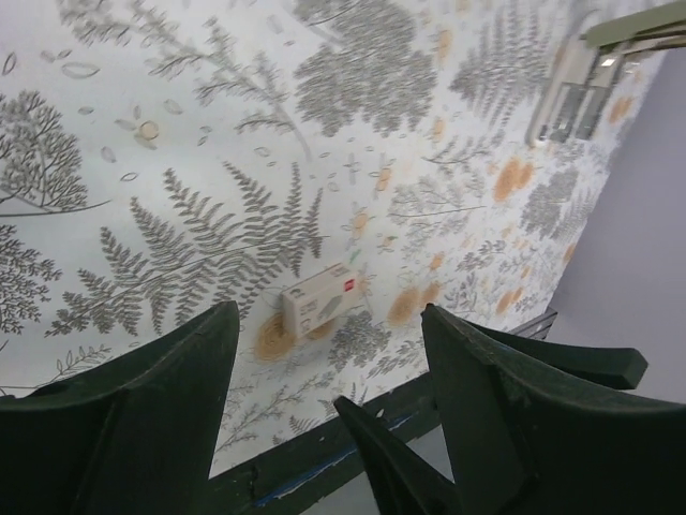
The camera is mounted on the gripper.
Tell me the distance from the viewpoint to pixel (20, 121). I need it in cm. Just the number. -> 14.6
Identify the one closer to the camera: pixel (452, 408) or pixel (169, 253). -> pixel (452, 408)
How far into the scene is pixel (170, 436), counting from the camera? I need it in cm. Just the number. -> 8.7
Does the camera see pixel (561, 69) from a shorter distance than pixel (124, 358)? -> No
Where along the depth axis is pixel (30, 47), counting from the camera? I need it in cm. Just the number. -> 14.0
